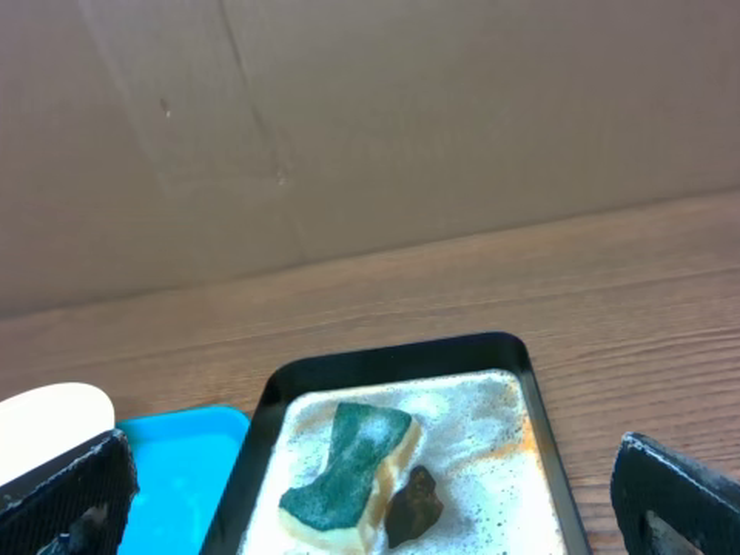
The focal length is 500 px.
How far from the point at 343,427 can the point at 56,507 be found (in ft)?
0.817

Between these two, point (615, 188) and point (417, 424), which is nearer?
point (417, 424)

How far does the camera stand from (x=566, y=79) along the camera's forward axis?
0.519 meters

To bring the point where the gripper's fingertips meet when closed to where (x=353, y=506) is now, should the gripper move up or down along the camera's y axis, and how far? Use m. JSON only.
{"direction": "down", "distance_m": 0.086}

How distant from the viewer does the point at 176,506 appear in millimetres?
332

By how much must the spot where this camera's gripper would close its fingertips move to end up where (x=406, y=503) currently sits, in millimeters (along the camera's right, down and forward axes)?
(20, 90, 181)

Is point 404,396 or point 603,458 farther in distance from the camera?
point 404,396

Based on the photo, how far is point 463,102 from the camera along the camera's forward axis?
0.540 m

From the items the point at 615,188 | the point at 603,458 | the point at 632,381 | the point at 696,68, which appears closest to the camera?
the point at 603,458

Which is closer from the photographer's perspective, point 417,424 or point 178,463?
point 417,424

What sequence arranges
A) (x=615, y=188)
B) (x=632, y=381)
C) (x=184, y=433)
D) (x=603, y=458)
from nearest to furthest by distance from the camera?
(x=603, y=458)
(x=632, y=381)
(x=184, y=433)
(x=615, y=188)

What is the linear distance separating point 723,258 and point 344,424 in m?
0.373

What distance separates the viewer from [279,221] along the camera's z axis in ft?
2.059

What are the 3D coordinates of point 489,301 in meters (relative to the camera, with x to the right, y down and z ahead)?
(0.113, 0.022, 0.472)

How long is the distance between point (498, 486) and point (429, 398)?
0.086 meters

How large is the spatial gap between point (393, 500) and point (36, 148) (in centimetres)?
60.5

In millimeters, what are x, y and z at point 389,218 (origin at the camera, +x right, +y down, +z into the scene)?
(24, -73, 614)

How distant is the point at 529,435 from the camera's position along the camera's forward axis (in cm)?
30.5

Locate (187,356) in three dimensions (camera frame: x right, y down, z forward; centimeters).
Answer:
(-18.8, 8.2, 51.4)

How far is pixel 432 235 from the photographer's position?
620 millimetres

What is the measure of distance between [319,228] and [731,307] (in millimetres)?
430

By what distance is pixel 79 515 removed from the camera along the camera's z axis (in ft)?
0.258

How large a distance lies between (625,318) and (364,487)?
25.6 cm

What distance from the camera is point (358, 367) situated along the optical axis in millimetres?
374

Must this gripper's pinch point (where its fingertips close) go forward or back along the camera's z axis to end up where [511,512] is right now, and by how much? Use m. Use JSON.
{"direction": "forward", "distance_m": 0.167}

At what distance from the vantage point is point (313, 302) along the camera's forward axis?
0.553 meters

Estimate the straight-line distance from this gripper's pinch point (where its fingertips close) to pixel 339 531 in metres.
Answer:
0.187
